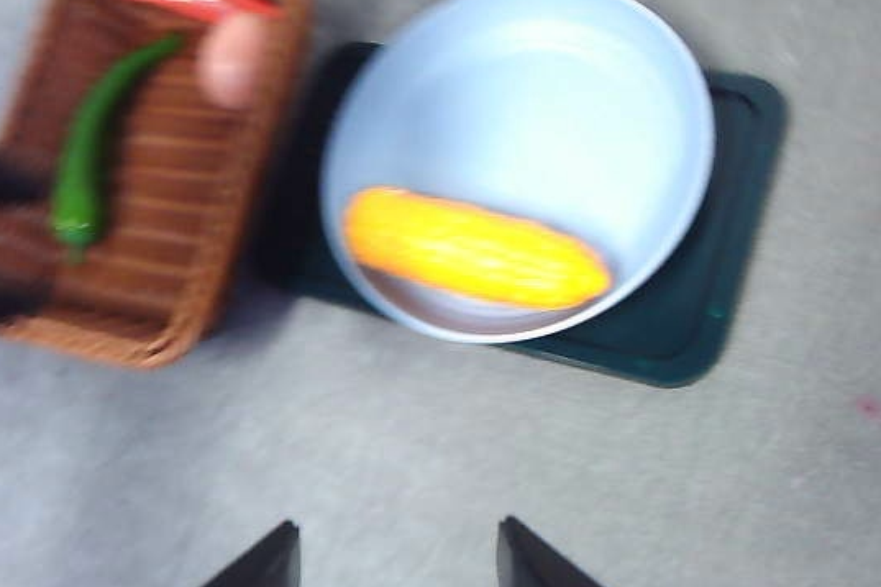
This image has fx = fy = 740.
Q1. How far to the left or right of where the gripper is pointing is the basket at x=173, y=220 (cm)? Round it. Spell it out.
A1. Left by fourteen centimetres.

Q2. Up or down, in the image from the gripper's camera, to point the fingers at the green pepper at x=91, y=146?
A2. Up.

Q3. How far to the side of the end effector does the corn at x=478, y=246 lie (cm)? Round it. Spell it out.
A3. Right by four centimetres.

Q4. distance gripper fingertips→the plate at x=548, y=58 (cm)? Round it. Spell it out.
A4. Thirty-five centimetres.

Q5. In gripper-forward terms, how far away is the corn at x=478, y=246 from the tips (cm)? Round it. Spell it out.
A5. Twenty-five centimetres.

Q6. After going 70 centimetres forward, am I still short of the basket at x=173, y=220?
A6. No.

Q7. how far till the fingertips are even with the green pepper at x=91, y=146
Give it in cm. Round it. Spell it out.
A7. Thirty-eight centimetres.

Q8. Is the target, the green pepper at x=91, y=146, left or right of where the fingers are?
A8. Left.

